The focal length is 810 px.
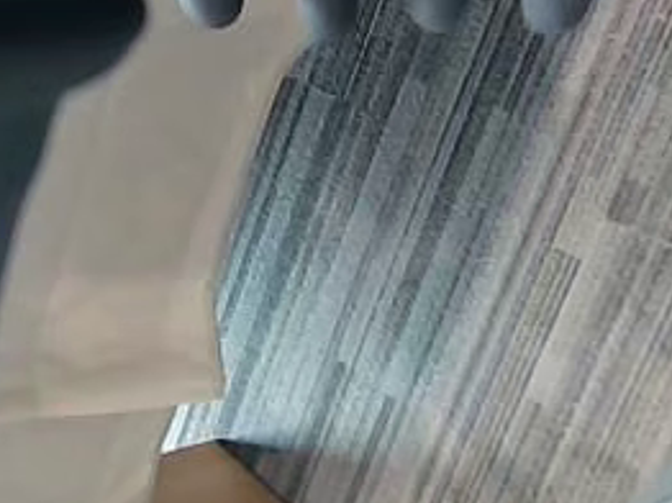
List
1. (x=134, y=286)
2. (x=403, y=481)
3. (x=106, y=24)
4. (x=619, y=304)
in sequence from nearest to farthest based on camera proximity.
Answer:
(x=106, y=24)
(x=134, y=286)
(x=619, y=304)
(x=403, y=481)

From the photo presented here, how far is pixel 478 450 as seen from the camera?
0.772 m

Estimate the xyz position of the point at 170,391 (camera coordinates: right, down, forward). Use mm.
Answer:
(-120, 99, 594)

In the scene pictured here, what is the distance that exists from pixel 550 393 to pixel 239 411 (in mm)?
362

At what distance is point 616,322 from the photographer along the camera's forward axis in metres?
0.691

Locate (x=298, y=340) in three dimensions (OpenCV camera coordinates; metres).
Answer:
(-0.041, 0.093, 0.879)

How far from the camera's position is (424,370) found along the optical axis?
31.35 inches

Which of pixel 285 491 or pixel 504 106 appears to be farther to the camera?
pixel 285 491

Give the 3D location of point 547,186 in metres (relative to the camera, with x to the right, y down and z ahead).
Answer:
(0.186, -0.058, 0.713)

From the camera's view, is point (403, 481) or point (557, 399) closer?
point (557, 399)

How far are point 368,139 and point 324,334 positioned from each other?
0.209 meters

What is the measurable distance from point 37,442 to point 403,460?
1.229ft

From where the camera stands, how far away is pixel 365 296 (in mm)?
827

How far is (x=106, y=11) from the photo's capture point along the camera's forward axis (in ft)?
0.239

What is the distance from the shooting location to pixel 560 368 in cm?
72.1

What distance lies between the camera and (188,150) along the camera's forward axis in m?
0.529

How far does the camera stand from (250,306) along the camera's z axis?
35.88 inches

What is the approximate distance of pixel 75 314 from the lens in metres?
0.521

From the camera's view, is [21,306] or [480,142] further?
[480,142]

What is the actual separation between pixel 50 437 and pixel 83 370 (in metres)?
0.067

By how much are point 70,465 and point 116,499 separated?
0.290 ft

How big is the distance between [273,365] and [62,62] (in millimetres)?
841

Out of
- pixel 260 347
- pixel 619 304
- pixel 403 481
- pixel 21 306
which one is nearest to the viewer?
pixel 21 306
